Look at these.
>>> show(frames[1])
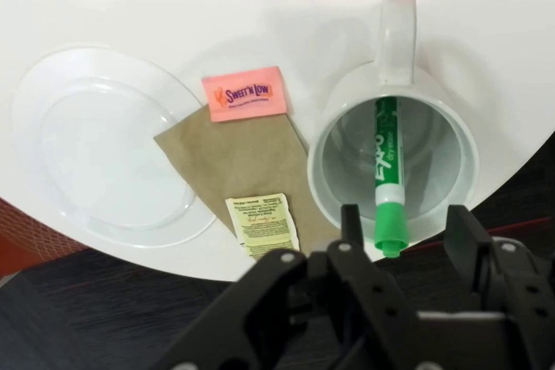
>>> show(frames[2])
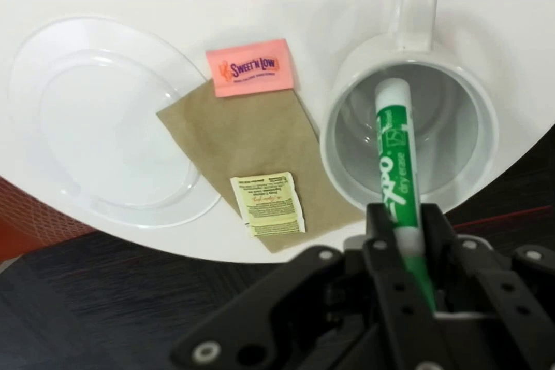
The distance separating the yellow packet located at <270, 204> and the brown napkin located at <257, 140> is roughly 2.4in.
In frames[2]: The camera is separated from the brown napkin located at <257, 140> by 12.3in.
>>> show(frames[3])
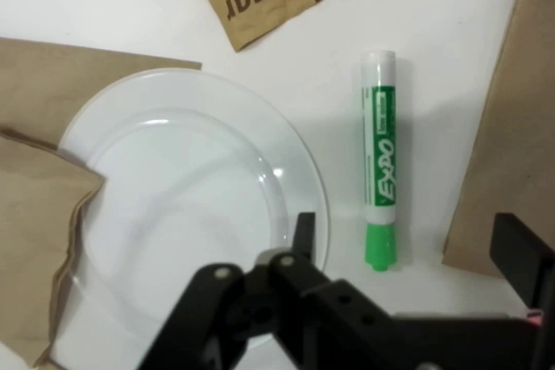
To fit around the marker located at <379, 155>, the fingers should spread 0.7in.
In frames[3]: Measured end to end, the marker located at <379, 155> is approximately 4.7in.
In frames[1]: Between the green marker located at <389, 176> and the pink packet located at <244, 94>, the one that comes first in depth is the green marker.
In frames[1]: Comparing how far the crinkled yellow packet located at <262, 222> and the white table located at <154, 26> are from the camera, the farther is the crinkled yellow packet.
